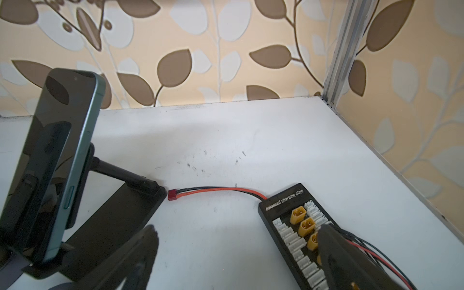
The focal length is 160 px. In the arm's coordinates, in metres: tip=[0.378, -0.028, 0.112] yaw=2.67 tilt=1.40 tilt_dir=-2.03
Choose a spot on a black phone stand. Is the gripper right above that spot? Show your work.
Black phone stand: at (108, 237)
Where the gripper would land: (241, 289)
Offset right in the image ≈ -0.156 m
Offset up in the image ≈ 0.043 m
Image right, in the arm's axes = (cos(yaw), sin(yaw)) = (cos(2.67), sin(2.67)) = (-0.891, 0.454)
Image up, in the arm's axes = (-sin(yaw), cos(yaw)) = (-0.454, -0.891)
Move = offset right * image right + offset up * image up = -0.156 * (-0.891, 0.454) + 0.043 * (-0.454, -0.891) = (0.119, -0.109) m
New position = tip + move = (0.378, -0.028) + (0.119, -0.109) = (0.497, -0.137) m
Length of the move = sqrt(0.119^2 + (-0.109)^2) = 0.161 m
Lined up (within 0.02 m)? 0.161 >= 0.02, so no
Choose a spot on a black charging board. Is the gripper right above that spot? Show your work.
Black charging board: at (276, 207)
Where the gripper would land: (241, 289)
Offset right in the image ≈ 0.044 m
Offset up in the image ≈ 0.068 m
Image right, in the arm's axes = (cos(yaw), sin(yaw)) = (cos(2.67), sin(2.67)) = (-0.891, 0.454)
Image up, in the arm's axes = (-sin(yaw), cos(yaw)) = (-0.454, -0.891)
Move = offset right * image right + offset up * image up = 0.044 * (-0.891, 0.454) + 0.068 * (-0.454, -0.891) = (-0.070, -0.041) m
New position = tip + move = (0.378, -0.028) + (-0.070, -0.041) = (0.308, -0.069) m
Length of the move = sqrt((-0.070)^2 + (-0.041)^2) = 0.081 m
Lined up (within 0.02 m)? 0.081 >= 0.02, so no
